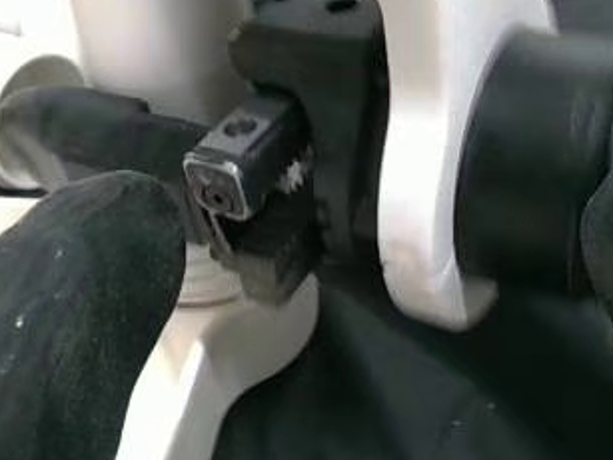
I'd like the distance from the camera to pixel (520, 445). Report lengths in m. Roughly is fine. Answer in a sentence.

The depth of pixel (520, 445) is 0.19 m.

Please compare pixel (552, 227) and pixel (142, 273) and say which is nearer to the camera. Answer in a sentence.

The nearer to the camera, of pixel (552, 227) and pixel (142, 273), is pixel (142, 273).

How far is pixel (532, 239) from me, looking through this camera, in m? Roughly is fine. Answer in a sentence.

From the viewpoint of this photo, pixel (532, 239) is 0.12 m away.

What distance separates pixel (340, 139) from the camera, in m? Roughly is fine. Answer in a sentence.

The z-distance from the camera to pixel (340, 139) is 0.13 m.

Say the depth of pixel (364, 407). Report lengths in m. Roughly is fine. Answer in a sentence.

In camera coordinates, pixel (364, 407) has a depth of 0.20 m.

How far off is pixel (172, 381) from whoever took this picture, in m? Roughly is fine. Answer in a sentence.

The distance from the camera to pixel (172, 381) comes out to 0.18 m.

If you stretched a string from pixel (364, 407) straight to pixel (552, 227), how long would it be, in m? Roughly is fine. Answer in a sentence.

The distance separating pixel (364, 407) and pixel (552, 227) is roughly 0.10 m.

